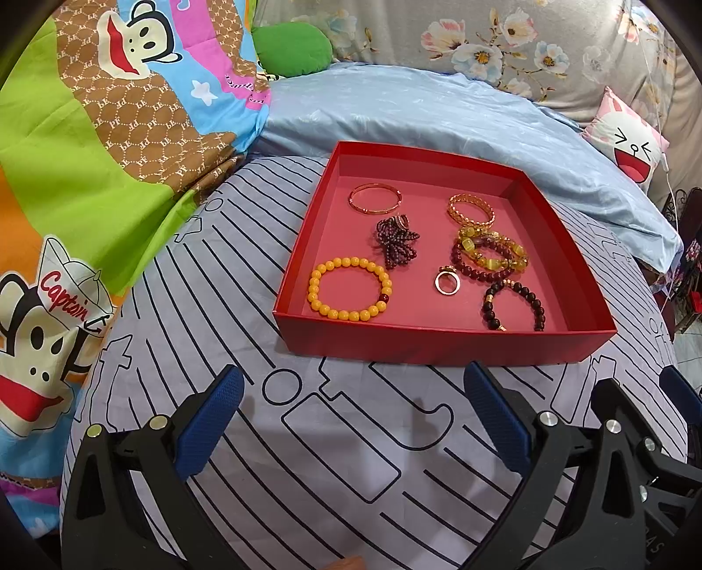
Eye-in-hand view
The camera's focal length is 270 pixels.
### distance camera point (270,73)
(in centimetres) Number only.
69.0

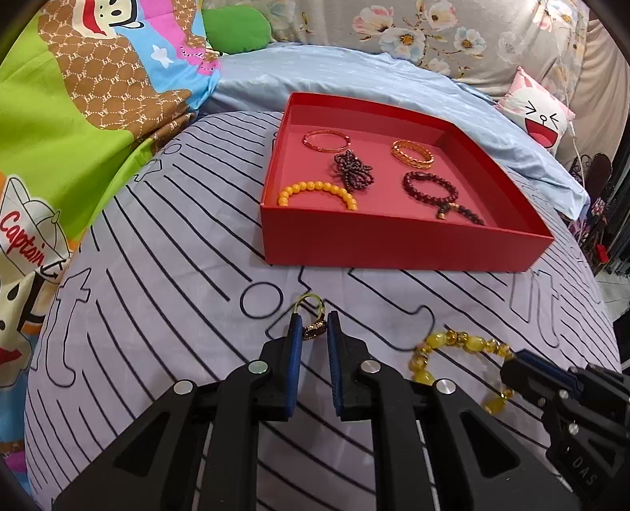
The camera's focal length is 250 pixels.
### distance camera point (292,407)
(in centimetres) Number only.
6.7

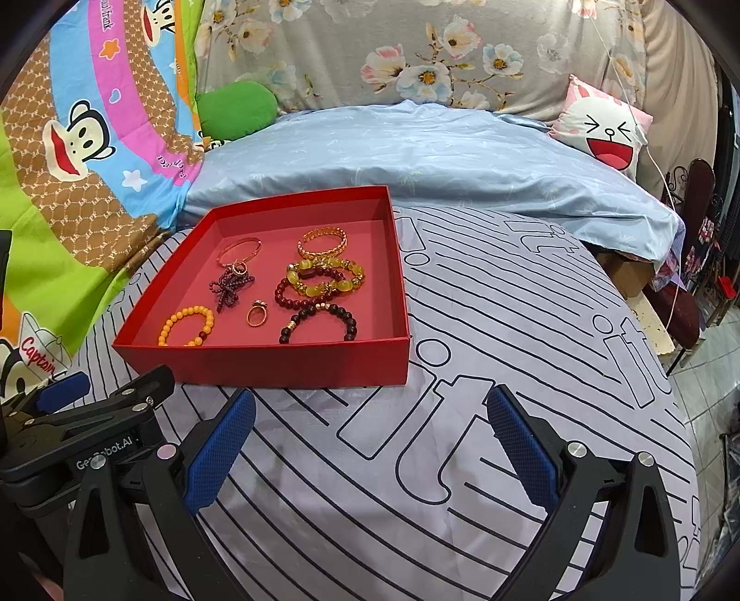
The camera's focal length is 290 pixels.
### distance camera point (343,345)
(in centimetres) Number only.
15.4

